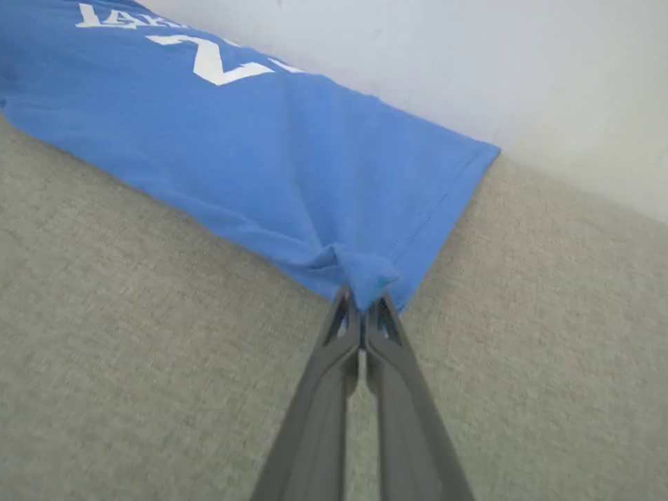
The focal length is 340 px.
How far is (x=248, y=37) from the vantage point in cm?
38.9

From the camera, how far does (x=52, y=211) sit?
0.167 m

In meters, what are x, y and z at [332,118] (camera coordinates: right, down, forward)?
(-0.001, -0.090, 0.235)

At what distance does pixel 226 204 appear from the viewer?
173mm

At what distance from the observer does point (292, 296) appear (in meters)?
0.159

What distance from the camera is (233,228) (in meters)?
0.168

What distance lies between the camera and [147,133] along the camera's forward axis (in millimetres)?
199

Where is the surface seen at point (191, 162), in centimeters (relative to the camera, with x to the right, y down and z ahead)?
(-7.6, -4.7, 18.9)

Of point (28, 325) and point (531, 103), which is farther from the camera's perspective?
point (531, 103)

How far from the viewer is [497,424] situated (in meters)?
0.140

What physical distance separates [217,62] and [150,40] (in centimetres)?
5.3

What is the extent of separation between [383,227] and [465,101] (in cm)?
23.7

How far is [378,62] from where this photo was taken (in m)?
0.346

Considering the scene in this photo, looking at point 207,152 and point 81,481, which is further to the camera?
point 207,152

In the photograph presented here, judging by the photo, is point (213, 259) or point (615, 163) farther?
point (615, 163)

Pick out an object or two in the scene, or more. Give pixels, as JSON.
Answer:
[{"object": "blue hem", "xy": [365, 274]}]

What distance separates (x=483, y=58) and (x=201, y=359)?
32.9 cm

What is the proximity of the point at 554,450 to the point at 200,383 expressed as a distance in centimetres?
14.9
